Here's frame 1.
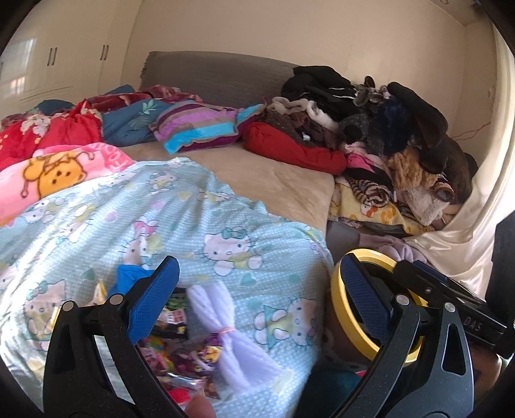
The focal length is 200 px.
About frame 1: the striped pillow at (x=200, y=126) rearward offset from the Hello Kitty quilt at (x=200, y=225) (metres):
0.35
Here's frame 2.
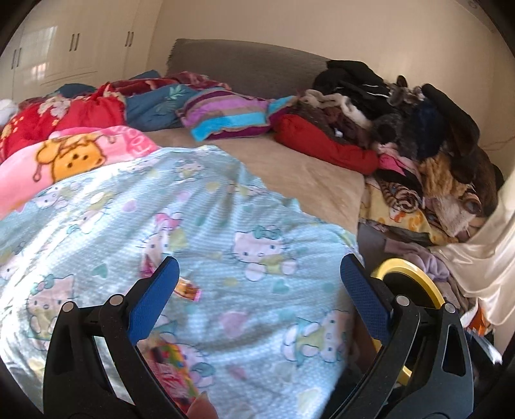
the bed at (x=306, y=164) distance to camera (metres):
0.72
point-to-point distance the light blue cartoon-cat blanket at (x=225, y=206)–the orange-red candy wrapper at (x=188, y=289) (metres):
0.19
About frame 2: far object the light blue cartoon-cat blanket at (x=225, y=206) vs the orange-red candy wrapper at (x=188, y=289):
light blue cartoon-cat blanket
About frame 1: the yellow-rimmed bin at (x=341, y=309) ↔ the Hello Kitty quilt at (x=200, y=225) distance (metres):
0.29
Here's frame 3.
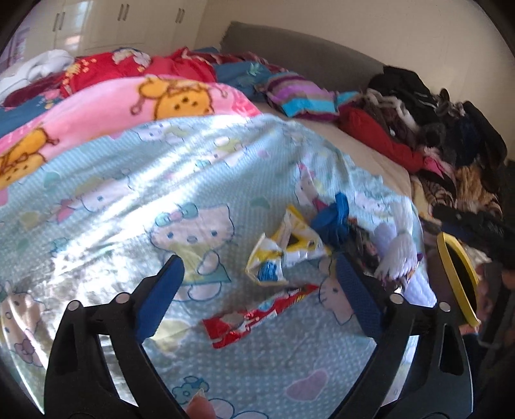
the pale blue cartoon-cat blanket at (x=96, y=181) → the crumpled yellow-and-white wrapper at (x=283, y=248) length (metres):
0.25
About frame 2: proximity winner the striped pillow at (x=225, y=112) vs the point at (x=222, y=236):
point at (x=222, y=236)
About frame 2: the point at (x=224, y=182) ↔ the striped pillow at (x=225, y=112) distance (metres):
0.37
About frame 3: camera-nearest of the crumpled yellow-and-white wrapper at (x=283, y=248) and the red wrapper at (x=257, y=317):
red wrapper
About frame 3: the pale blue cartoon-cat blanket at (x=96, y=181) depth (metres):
0.20
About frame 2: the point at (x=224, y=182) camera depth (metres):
0.44
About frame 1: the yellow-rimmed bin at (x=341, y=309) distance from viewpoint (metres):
0.24
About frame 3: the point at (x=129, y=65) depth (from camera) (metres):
0.39
